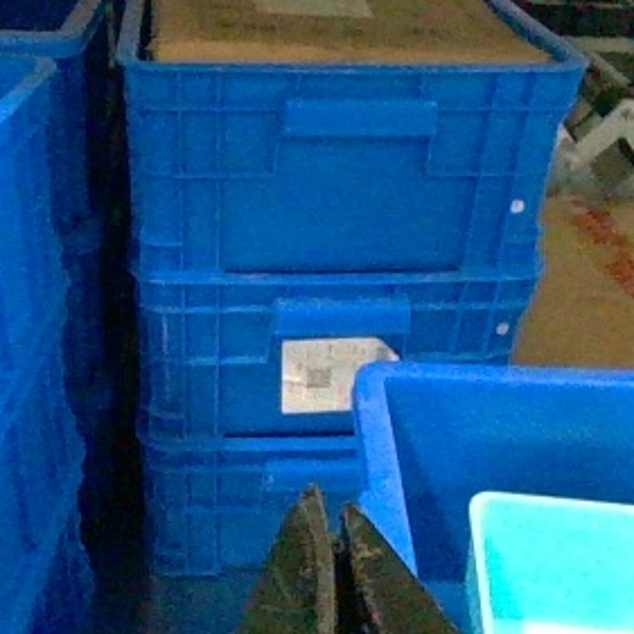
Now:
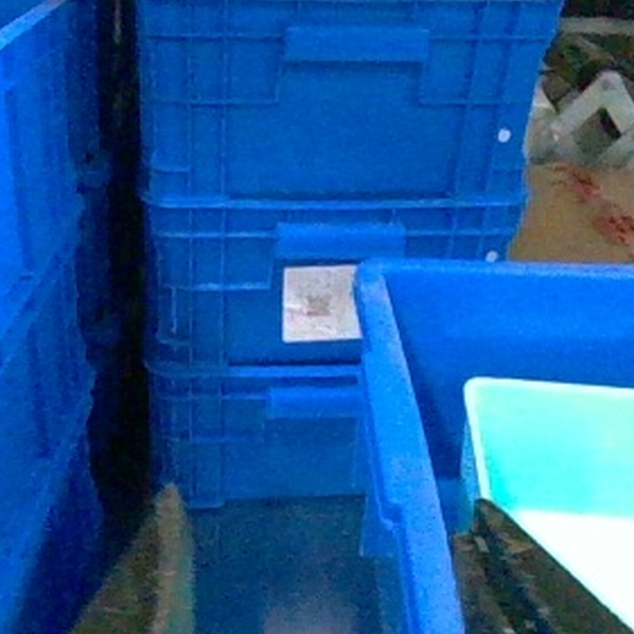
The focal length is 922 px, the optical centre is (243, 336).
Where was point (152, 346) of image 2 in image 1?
[144, 418]
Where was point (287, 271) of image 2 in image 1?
[286, 345]
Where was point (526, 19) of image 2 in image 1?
[543, 89]
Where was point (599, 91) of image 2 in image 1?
[618, 120]
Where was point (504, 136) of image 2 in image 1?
[517, 207]
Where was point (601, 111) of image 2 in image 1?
[620, 141]
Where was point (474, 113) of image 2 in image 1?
[486, 186]
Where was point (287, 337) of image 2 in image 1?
[286, 409]
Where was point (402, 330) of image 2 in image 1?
[401, 440]
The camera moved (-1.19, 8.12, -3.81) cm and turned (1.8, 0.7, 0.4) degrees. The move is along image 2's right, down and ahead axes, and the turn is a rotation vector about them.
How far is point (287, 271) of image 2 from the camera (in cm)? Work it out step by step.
Match in image 1: (286, 345)
Lens distortion: small
With the camera's turn undone = (286, 345) rotated by (-1.8, -0.7, -0.4) degrees = (275, 374)
Disparity in y = 374 − 271 = 103 px
Pixels from centre = 374 − 336 = 38 px
Depth = (focal length × move down − pixels from centre × move ahead) ÷ disparity = (922 × 8.12 − 38 × (-3.81)) ÷ 103 = (7486.64 − (-144.78)) ÷ 103 = 7631.42 ÷ 103 = 74.1 cm
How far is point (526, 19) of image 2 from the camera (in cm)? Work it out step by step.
Match in image 1: (543, 89)
Lens distortion: small
With the camera's turn undone = (543, 89) rotated by (-1.8, -0.7, -0.4) degrees = (527, 119)
Disparity in y = 119 − 19 = 100 px
Pixels from centre = 119 − 336 = -217 px
Depth = (focal length × move down − pixels from centre × move ahead) ÷ disparity = (922 × 8.12 − (-217) × (-3.81)) ÷ 100 = (7486.64 − 826.77) ÷ 100 = 6659.87 ÷ 100 = 66.6 cm
